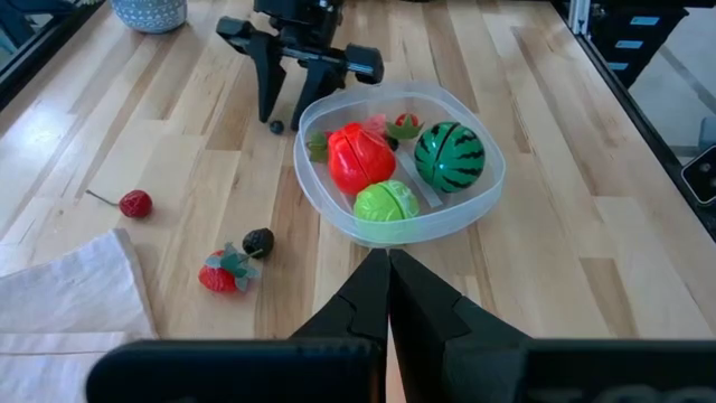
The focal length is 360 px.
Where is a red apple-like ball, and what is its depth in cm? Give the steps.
Pixel: (360, 158)
Endpoints: (329, 170), (386, 142)
Span in the image = sqrt((386 - 329)**2 + (170 - 142)**2) = 64 px
Real span ~ 5.5 cm
Distance from the camera = focal length * real span / span in the image = 360 * 5.5 / 64 = 30.9 cm
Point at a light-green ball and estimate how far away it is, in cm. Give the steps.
Pixel: (386, 202)
Endpoints: (355, 200), (417, 200)
Span in the image = 417 - 355 = 62 px
Real span ~ 5.0 cm
Distance from the camera = focal length * real span / span in the image = 360 * 5.0 / 62 = 29.0 cm
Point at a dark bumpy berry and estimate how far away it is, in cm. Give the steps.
Pixel: (258, 243)
Endpoints: (242, 242), (274, 242)
Span in the image = 274 - 242 = 32 px
Real span ~ 2.6 cm
Distance from the camera = focal length * real span / span in the image = 360 * 2.6 / 32 = 29.2 cm
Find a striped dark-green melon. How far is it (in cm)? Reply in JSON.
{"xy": [450, 155], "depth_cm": 30.1}
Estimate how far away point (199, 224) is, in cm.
32.0
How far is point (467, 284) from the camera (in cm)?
29.5
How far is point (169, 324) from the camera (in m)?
0.266
